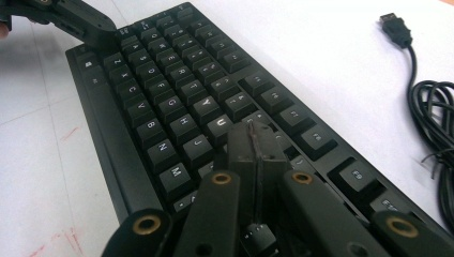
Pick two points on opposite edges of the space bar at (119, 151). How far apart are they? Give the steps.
Real span ≈ 1.6 cm
Edges: (110, 156), (134, 146)
Span in pixels = √((134 - 110)² + (156 - 146)²) = 26 px
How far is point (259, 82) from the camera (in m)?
0.159
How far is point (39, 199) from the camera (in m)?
0.143
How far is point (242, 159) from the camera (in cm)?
7.8
